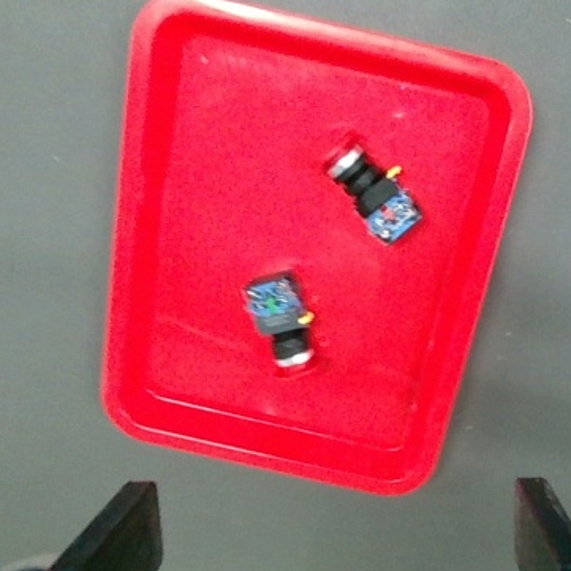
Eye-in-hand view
Identify whether the red tray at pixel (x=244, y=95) is left or right of the gripper in the image.
[A] left
[B] right
A
In the wrist camera's image, what's the vertical gap between the red tray and the gripper's pointing direction?
[A] 17 cm up
[B] 17 cm down
A
If the hand keeps moving straight where it points, how far until the fingertips are level with the red tray?
[A] 13 cm
[B] 28 cm
[C] 6 cm
B
